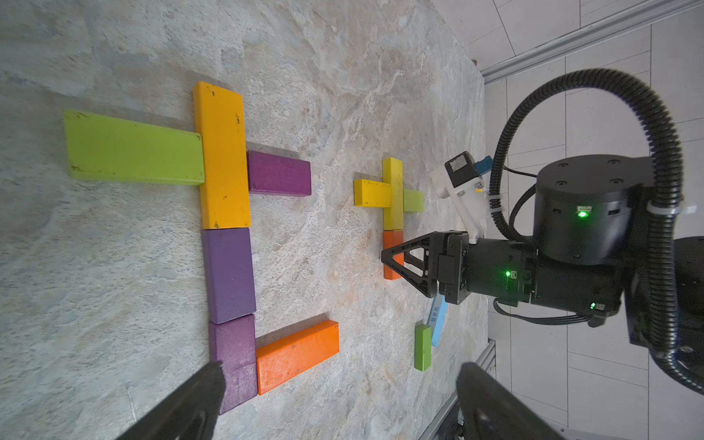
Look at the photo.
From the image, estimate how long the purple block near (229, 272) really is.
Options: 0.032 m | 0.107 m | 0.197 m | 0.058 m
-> 0.058 m
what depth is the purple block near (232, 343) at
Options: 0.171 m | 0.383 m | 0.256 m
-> 0.171 m
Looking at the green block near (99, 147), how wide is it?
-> 0.030 m
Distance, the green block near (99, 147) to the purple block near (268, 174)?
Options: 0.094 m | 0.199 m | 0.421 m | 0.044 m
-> 0.094 m
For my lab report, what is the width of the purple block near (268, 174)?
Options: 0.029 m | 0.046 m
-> 0.029 m
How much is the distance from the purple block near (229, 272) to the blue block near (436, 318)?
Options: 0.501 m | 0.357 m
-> 0.357 m
